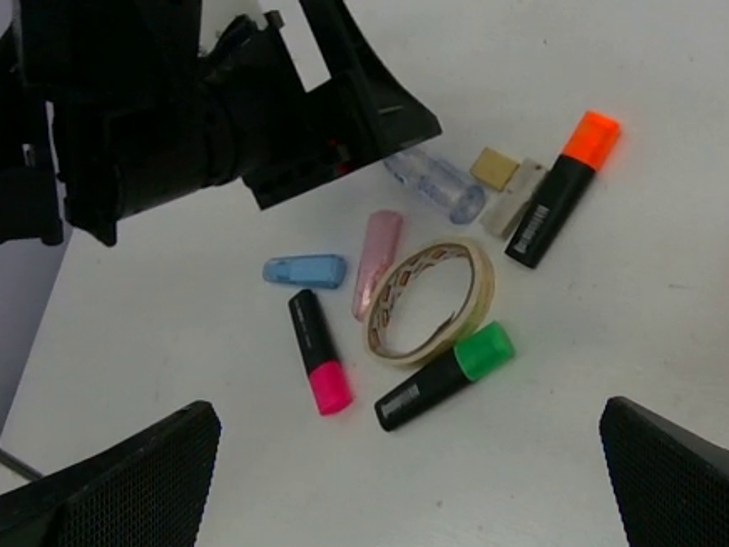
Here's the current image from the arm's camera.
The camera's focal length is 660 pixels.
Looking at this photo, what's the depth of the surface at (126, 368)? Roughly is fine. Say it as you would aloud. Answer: six hundred sixty millimetres
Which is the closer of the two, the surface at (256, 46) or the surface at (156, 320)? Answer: the surface at (256, 46)
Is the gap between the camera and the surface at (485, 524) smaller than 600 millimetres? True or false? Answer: true
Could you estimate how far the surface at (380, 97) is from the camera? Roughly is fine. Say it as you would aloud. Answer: three hundred eighty millimetres
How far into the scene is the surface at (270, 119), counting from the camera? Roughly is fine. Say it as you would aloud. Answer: three hundred forty-six millimetres
